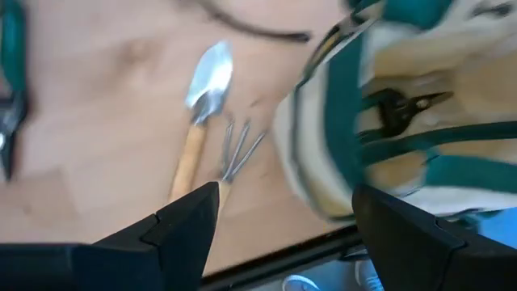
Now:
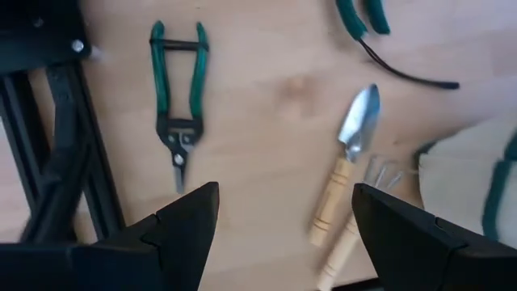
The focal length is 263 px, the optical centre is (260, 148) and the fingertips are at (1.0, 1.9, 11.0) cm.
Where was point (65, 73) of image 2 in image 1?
out of view
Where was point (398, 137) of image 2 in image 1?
[257, 97]
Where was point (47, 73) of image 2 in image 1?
out of view
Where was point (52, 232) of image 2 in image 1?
out of view
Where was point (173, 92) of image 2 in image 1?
out of view
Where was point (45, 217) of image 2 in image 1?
out of view
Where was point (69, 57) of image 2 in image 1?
out of view
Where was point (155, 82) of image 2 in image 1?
out of view
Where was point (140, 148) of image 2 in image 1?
out of view
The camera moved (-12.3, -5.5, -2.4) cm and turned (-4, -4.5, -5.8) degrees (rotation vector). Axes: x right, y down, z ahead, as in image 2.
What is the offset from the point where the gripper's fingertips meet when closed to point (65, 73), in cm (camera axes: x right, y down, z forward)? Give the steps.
In image 1: out of view, so can't triangulate
Depth by eye ≈ 23.7 cm
Right of the camera ≈ -17.9 cm
Down from the camera ≈ -6.8 cm
Offset = (right, down, depth) − fingertips = (-17.9, -6.8, 23.7) − (1.0, 1.9, 11.0) = (-18.9, -8.7, 12.7) cm
Between the fingers? no
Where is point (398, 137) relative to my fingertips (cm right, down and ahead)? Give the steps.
In image 1: (257, 97)
Lens distortion: small
With the camera's turn undone = (257, 97) rotated by (4, 4.5, 5.8) degrees = (284, 79)
Parallax in x = 284 − 398 = -114 px
Pixels from centre = 284 − 260 = 24 px
Depth = (focal length × move right − pixels from centre × move ahead) ÷ parallax = (263 × (-12.3) − 24 × (-2.4)) ÷ (-114) = (-3234.9 − (-57.6)) ÷ (-114) = -3177.3 ÷ (-114) = 27.9 cm
Right of the camera = (x − centre x) × depth ÷ focal length = (398 − 260) × 27.9 ÷ 263 = 14.6 cm
Down from the camera = (y − centre y) × depth ÷ focal length = (137 − 148) × 27.9 ÷ 263 = -1.2 cm
Offset = (right, down, depth) − fingertips = (14.6, -1.2, 27.9) − (1.0, 1.9, 11.0) = (13.6, -3.1, 16.9) cm
Between the fingers? no
